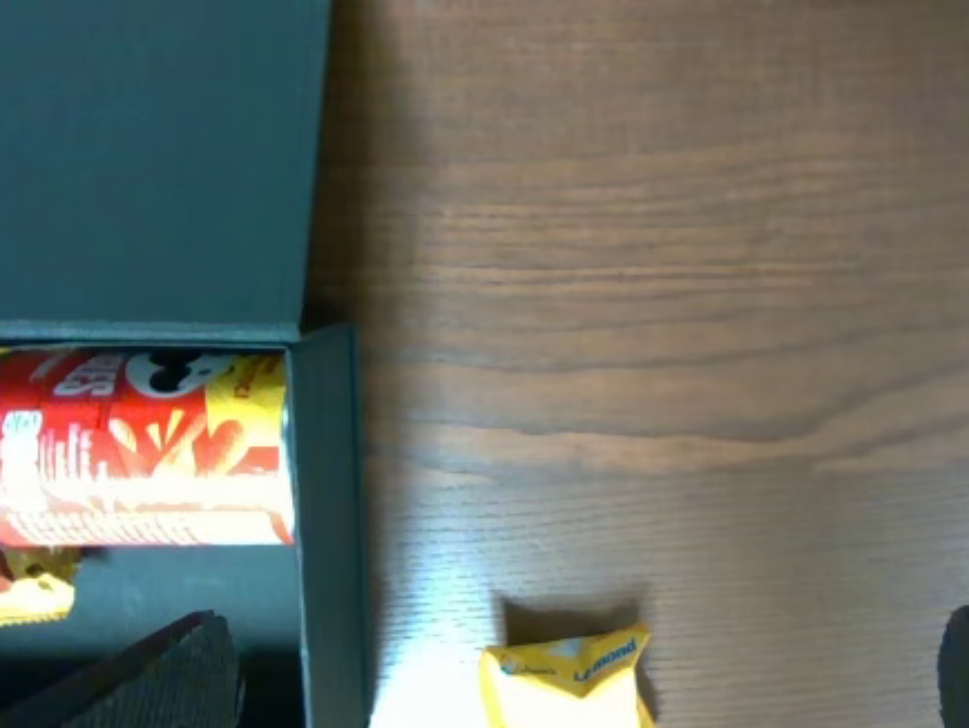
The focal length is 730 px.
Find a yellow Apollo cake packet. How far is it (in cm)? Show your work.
Pixel: (565, 706)
Opposite edges: (484, 709), (637, 686)
Apparent span = sqrt((637 - 484)^2 + (709 - 686)^2) = 155 px
Real span ≈ 6.4 cm
Distance from the camera = focal length * real span / apparent span = 730 * 6.4 / 155 = 30.1 cm
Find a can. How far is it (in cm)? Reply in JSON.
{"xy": [119, 445], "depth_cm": 22.1}
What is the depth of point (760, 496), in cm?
31.8
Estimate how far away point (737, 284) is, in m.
0.299
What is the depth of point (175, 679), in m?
0.082
